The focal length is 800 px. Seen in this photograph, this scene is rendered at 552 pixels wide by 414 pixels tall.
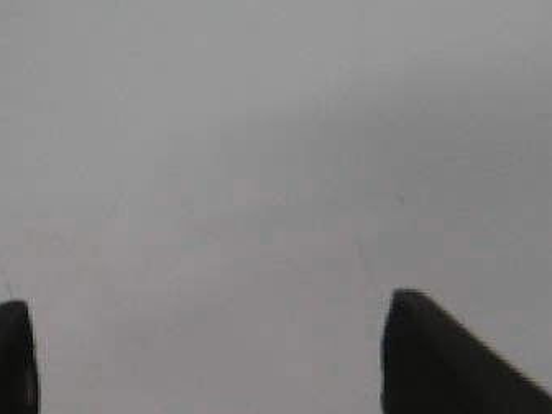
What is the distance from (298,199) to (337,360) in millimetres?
51

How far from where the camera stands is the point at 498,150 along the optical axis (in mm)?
247

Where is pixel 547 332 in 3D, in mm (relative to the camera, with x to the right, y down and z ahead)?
(78, 36, 245)

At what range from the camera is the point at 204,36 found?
0.884 ft

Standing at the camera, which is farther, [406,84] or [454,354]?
[406,84]

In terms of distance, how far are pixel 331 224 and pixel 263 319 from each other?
3.8 centimetres

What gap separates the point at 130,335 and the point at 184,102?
81 mm

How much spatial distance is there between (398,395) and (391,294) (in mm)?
142

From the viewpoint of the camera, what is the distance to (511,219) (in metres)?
0.247

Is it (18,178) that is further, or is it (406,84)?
(18,178)

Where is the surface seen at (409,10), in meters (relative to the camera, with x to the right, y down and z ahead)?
(0.042, -0.062, 0.254)

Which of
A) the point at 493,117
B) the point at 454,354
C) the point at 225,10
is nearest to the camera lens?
the point at 454,354

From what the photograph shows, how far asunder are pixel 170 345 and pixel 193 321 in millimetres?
12

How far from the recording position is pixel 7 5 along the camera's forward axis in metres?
0.287

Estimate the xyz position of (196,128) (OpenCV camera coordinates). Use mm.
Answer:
(-27, -26, 270)

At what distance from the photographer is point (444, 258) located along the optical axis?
25.1 cm

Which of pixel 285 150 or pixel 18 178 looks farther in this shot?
pixel 18 178

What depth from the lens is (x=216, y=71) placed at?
26.9 cm

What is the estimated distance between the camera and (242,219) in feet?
0.875

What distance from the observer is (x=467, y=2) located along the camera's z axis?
0.819 ft

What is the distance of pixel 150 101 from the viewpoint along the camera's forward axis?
27.4cm

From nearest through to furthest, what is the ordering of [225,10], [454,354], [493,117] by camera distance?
[454,354] → [493,117] → [225,10]

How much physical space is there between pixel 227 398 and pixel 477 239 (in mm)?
94
